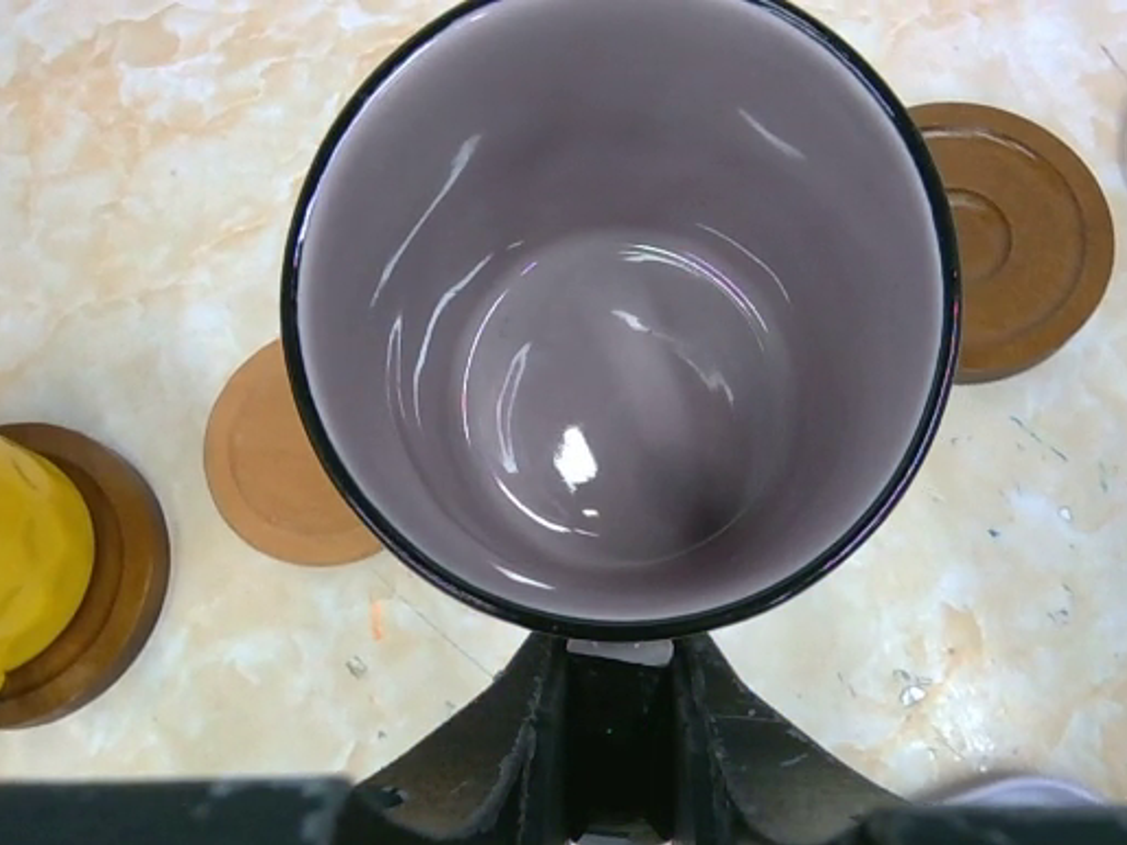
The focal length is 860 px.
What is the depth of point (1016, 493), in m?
0.297
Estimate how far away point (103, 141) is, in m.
0.349
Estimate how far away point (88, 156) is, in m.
0.348
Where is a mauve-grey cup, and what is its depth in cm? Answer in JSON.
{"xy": [620, 279], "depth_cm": 13.7}
